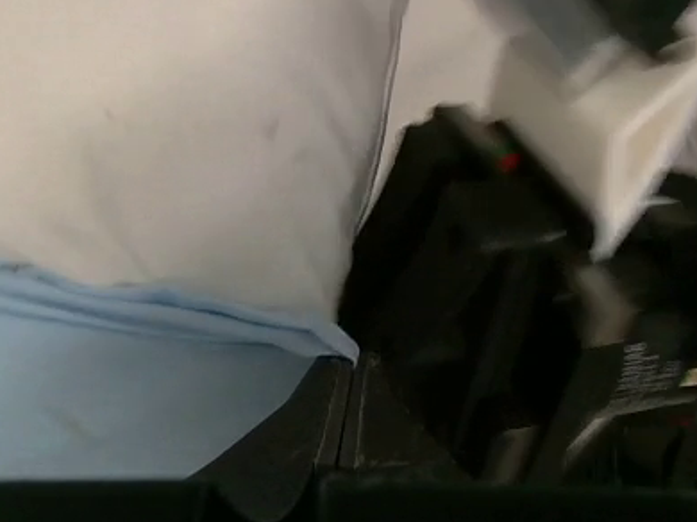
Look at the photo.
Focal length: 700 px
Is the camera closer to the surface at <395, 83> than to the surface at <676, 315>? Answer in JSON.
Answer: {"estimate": false}
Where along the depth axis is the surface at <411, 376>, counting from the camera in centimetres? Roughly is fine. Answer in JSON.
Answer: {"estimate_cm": 18}
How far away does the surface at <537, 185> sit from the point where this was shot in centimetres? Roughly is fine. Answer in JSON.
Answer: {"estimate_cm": 16}
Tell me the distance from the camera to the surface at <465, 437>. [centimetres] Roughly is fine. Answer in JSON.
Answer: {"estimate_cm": 18}
